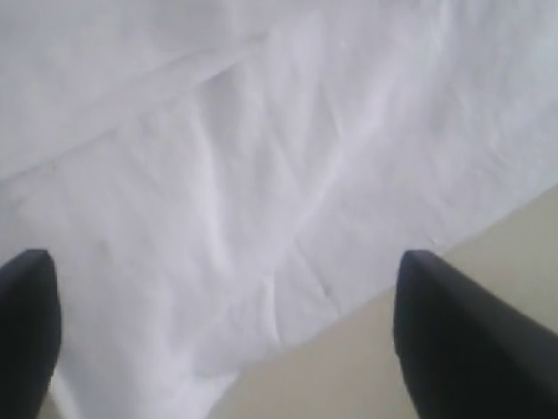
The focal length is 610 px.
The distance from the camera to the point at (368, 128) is 22.2 centimetres.
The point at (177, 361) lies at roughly 22.0 centimetres from the camera.
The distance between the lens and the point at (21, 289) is 10.6 centimetres.
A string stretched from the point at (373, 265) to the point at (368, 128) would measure 5.6 centimetres.
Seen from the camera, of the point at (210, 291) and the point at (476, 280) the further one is the point at (476, 280).
